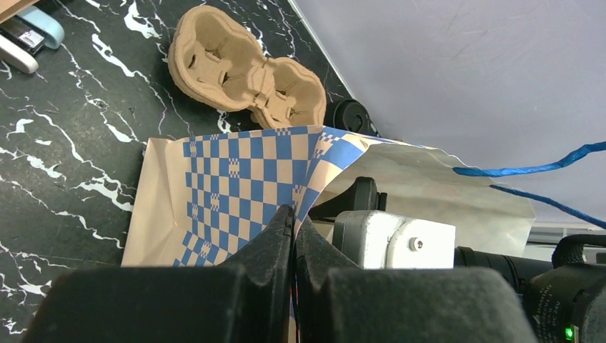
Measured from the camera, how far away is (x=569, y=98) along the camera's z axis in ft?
1.467

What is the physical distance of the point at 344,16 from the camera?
0.524m

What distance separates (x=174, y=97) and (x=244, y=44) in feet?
0.350

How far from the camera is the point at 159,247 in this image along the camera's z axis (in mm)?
314

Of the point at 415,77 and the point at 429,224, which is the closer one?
the point at 429,224

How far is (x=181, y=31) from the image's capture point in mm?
318

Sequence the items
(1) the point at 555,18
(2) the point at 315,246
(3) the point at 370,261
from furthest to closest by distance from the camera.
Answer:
(1) the point at 555,18 > (3) the point at 370,261 > (2) the point at 315,246

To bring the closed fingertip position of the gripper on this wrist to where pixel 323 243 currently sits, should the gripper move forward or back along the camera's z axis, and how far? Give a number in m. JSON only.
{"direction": "back", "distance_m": 0.055}

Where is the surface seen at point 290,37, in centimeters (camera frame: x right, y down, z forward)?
(-1.1, -22.2, 49.9)

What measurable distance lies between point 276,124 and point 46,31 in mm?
252

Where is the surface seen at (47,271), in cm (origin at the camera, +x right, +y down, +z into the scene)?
(-22.7, 8.8, 27.7)

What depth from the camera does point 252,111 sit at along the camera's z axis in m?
0.413

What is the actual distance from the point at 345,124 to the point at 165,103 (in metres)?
0.275

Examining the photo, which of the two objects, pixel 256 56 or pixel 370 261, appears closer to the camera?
pixel 370 261

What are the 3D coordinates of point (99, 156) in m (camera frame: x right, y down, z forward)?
(-0.201, -0.019, 0.311)

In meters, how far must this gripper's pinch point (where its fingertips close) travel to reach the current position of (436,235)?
0.064

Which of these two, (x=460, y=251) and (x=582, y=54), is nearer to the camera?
(x=460, y=251)

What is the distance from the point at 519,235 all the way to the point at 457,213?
45mm

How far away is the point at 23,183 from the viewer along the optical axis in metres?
0.272

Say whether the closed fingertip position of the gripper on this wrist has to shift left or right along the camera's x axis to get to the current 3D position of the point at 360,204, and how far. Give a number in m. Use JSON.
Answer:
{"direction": "right", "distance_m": 0.039}

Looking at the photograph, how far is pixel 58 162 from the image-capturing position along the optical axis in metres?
0.289

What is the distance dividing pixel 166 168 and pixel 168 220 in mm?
53

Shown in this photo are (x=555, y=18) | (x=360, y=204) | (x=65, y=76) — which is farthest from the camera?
(x=555, y=18)

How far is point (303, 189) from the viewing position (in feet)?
0.424

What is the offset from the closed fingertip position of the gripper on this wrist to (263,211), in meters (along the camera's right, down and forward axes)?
(-0.017, 0.003, 0.025)

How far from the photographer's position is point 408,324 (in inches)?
1.16
